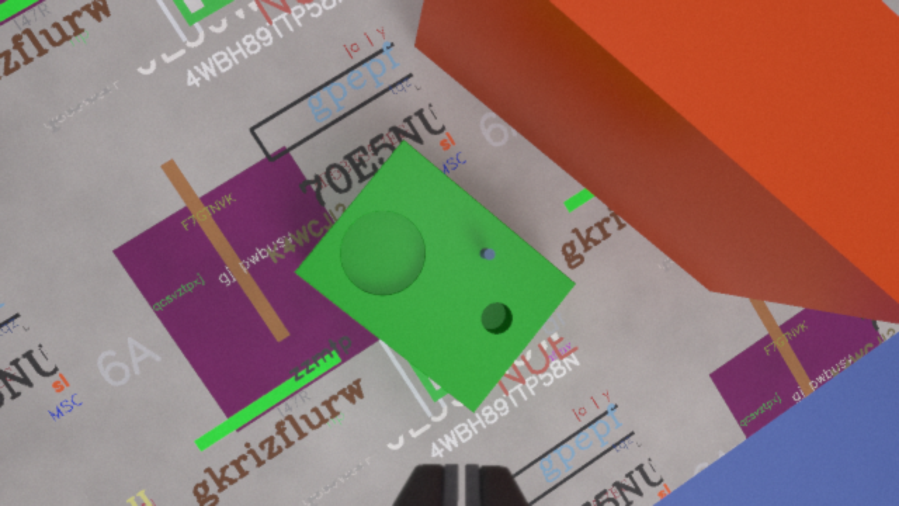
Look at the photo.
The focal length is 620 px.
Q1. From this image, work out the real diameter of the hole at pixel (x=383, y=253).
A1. Approx. 3.8 cm.

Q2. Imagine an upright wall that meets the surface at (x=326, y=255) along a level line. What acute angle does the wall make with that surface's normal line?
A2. Approx. 0 degrees.

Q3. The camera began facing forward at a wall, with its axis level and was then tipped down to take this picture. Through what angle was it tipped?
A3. Approx. 83 degrees.

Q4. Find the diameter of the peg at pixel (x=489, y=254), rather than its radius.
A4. Approx. 0.5 cm.

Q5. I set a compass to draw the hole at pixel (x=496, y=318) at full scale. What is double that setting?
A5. Approx. 1.5 cm.

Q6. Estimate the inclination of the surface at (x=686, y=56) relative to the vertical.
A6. Approx. 90 degrees.

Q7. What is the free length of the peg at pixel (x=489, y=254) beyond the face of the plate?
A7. Approx. 1.2 cm.

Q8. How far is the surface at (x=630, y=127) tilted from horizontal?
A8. Approx. 90 degrees.

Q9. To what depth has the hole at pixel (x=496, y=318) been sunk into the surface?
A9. Approx. 1.6 cm.

